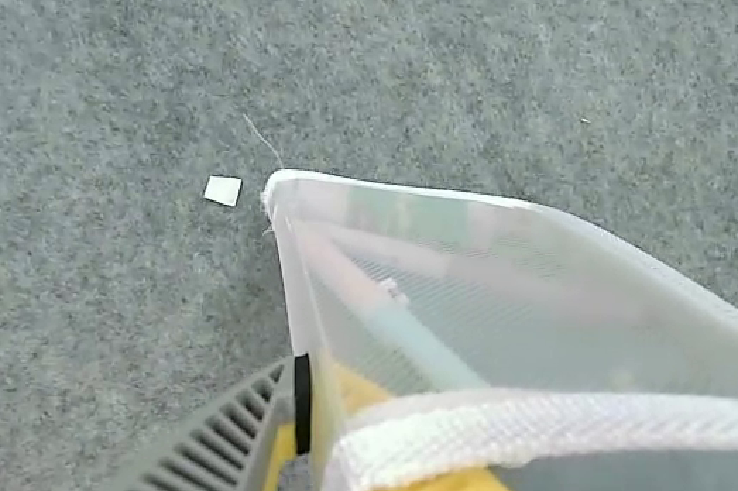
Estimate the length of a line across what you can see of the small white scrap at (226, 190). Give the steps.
Physical span ≈ 1.5 cm
Edges: (206, 185), (240, 194)
Span in pixels = √((240 − 206)² + (194 − 185)²) = 35 px
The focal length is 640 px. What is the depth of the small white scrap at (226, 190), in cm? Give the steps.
Distance from the camera = focal length × physical span ÷ span in pixels = 640 × 1.5 ÷ 35 = 27.4 cm
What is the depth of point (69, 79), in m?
0.275
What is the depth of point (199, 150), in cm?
28.4
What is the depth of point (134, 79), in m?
0.280
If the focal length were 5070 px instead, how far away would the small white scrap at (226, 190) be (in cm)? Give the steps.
Distance from the camera = focal length × physical span ÷ span in pixels = 5070 × 1.5 ÷ 35 = 217.3 cm
